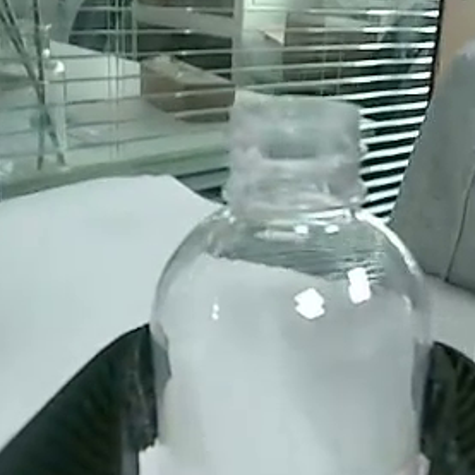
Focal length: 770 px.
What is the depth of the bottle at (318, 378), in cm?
12.6
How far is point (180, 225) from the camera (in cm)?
68.4
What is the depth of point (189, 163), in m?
0.91
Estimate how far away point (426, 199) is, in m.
0.52
